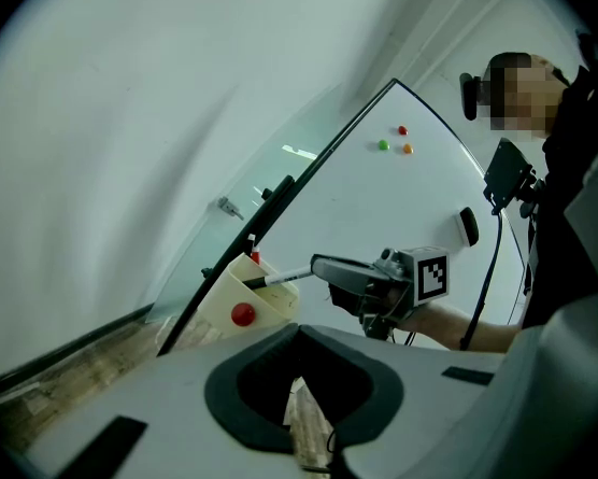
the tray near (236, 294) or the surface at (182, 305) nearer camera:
tray near (236, 294)
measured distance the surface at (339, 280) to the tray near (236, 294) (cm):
13.6
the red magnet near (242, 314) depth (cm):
18.3
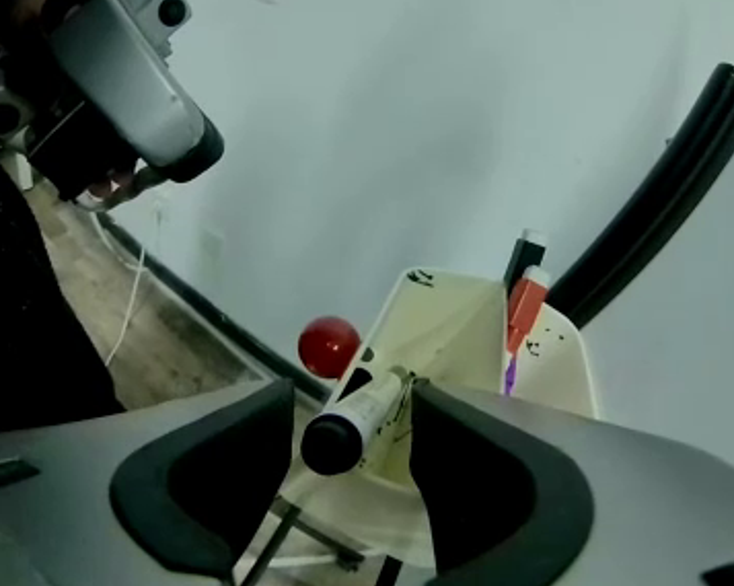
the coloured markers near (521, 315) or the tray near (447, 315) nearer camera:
coloured markers
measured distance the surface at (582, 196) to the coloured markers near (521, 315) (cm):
49.9
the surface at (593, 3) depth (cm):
29.8
